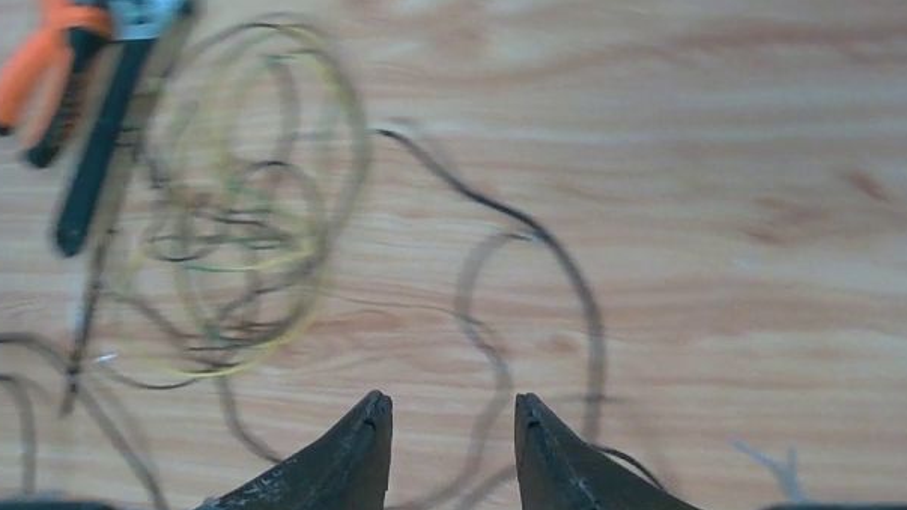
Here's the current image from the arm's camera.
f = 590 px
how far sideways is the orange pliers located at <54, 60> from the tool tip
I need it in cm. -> 23.0 cm to the left
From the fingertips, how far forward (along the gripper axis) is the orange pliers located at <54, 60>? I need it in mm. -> 259 mm
